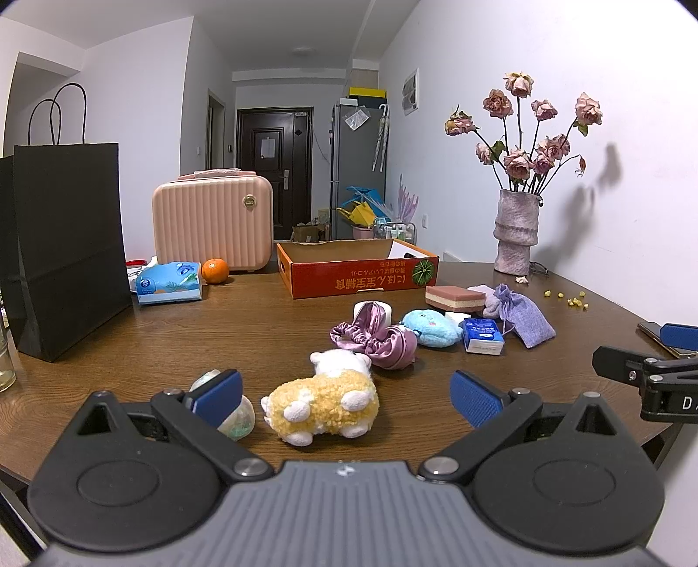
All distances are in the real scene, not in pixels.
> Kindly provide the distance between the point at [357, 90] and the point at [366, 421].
11.7 feet
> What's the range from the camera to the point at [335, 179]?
10.5 feet
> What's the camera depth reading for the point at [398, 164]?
9.1 feet
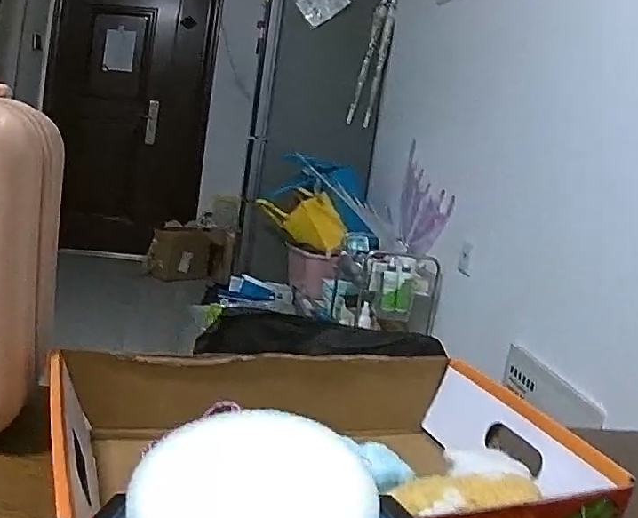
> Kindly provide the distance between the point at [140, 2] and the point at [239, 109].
3.5 feet
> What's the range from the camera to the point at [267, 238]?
9.9 feet
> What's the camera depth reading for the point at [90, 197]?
14.9 feet
